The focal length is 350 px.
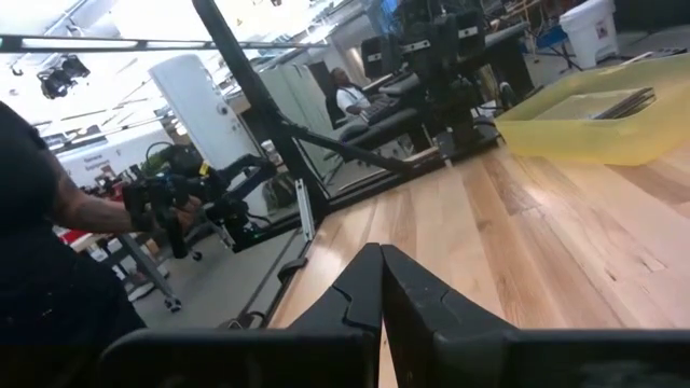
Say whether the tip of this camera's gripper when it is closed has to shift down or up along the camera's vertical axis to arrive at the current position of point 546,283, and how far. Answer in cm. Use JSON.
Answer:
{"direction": "down", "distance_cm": 6.2}

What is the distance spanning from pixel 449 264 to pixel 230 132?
4223 millimetres

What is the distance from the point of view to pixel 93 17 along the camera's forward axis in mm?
3575

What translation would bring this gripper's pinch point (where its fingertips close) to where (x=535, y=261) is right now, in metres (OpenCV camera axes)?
(0.184, 0.047, 0.251)

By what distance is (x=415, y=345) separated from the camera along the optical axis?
2.73 inches

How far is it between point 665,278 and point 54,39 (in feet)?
12.287

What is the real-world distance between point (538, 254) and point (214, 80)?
15.169 ft

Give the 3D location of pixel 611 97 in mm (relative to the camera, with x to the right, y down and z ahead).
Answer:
(441, -167, 579)

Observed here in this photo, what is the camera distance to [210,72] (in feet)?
14.147

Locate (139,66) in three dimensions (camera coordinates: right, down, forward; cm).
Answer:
(-255.3, -162.0, 429.5)

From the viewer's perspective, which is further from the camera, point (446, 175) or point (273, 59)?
point (273, 59)

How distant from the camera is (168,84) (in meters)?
3.785

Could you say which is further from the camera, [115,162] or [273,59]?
[273,59]

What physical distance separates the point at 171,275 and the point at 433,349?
15.896ft

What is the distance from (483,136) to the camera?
2.350 ft

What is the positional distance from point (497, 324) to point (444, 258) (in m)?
0.401

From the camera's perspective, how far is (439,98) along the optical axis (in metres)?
0.681

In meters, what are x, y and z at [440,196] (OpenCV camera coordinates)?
(0.164, -0.002, 0.617)

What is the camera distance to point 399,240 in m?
0.547

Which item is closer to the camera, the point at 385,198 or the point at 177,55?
the point at 385,198

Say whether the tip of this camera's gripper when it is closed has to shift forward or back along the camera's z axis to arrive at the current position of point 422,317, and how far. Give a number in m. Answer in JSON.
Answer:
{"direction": "back", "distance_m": 0.045}

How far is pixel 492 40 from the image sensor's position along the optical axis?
1.155 meters

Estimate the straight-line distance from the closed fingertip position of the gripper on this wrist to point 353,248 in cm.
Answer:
49.9

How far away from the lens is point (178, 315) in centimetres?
306.6

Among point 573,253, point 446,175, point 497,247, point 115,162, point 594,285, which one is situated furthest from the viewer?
point 115,162

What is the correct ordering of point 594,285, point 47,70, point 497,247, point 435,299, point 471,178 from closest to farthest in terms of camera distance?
1. point 435,299
2. point 594,285
3. point 497,247
4. point 471,178
5. point 47,70

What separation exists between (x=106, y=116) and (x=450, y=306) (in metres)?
5.336
